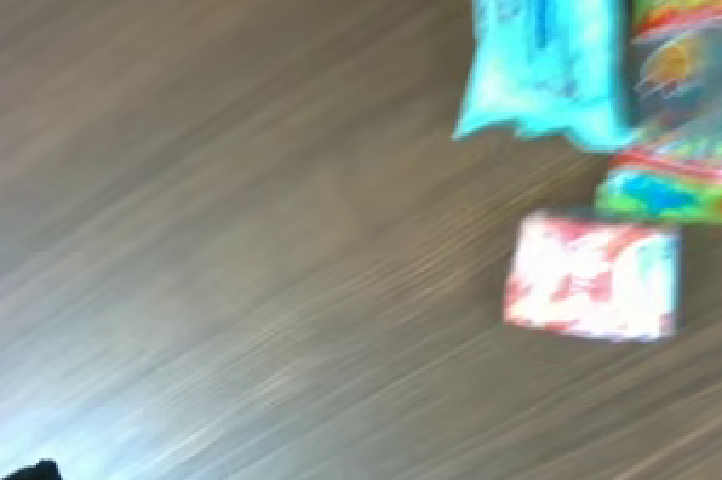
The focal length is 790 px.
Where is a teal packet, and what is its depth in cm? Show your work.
Pixel: (546, 76)
Endpoints: (476, 24), (623, 24)
Size in the image = 623 − 476 = 147 px
True size ≈ 7.8 cm
Distance from the camera = focal length × true size ÷ size in the image = 790 × 7.8 ÷ 147 = 41.9 cm
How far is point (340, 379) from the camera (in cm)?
41.3
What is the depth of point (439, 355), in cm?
40.5
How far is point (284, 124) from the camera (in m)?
0.446
